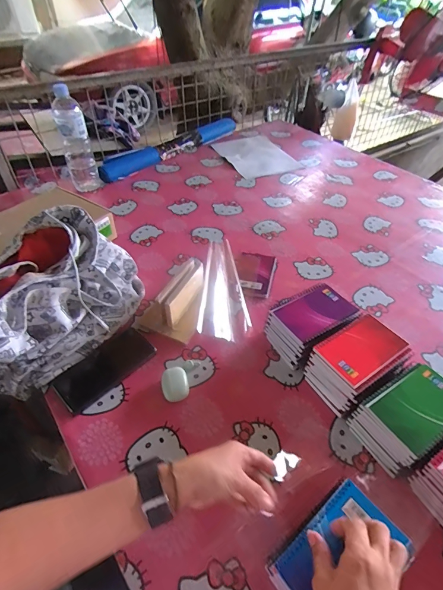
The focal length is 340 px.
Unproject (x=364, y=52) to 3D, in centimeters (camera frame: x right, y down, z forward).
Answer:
(66.5, -113.0, 158.3)

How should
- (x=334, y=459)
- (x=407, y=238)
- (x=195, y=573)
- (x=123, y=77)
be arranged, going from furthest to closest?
(x=123, y=77), (x=407, y=238), (x=334, y=459), (x=195, y=573)

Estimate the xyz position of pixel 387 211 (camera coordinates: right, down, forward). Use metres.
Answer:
(0.468, -0.237, 0.958)

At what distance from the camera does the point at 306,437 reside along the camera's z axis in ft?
1.645

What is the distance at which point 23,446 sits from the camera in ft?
4.477

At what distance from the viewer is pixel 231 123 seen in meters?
1.334

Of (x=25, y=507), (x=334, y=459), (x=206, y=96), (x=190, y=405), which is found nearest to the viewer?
(x=25, y=507)

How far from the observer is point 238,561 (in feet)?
1.314

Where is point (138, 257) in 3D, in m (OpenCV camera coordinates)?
(-0.193, -0.087, 0.787)

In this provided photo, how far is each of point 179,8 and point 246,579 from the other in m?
2.823

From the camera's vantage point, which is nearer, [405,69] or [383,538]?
[383,538]

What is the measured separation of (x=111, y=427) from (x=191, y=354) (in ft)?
0.568

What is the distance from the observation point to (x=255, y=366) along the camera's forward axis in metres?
0.592

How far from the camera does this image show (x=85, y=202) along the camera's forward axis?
2.662ft

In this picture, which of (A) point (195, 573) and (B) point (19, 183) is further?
(B) point (19, 183)

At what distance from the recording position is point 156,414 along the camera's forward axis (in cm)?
52.3

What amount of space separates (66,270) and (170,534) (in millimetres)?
427

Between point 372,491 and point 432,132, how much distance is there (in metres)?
2.619

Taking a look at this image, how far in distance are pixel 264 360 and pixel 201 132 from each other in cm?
95.6

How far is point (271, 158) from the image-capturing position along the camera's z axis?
117.3cm

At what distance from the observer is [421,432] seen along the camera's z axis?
1.439 ft

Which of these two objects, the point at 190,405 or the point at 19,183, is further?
the point at 19,183

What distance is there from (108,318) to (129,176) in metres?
0.613
